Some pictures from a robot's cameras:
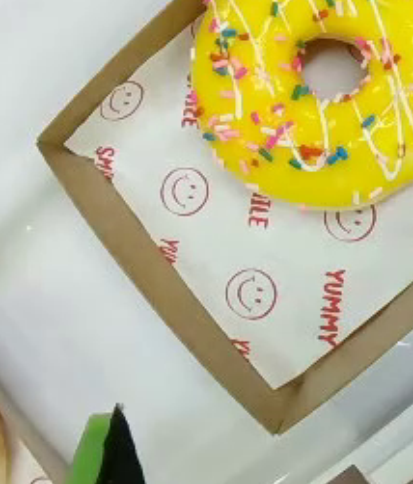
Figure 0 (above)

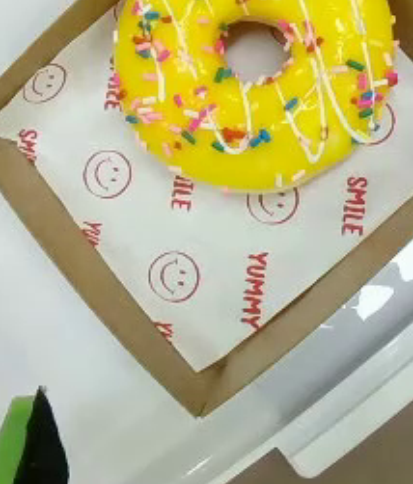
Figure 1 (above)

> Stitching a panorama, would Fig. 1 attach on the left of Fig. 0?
no
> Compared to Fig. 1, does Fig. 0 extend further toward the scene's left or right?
left
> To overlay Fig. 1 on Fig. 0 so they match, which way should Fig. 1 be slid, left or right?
right
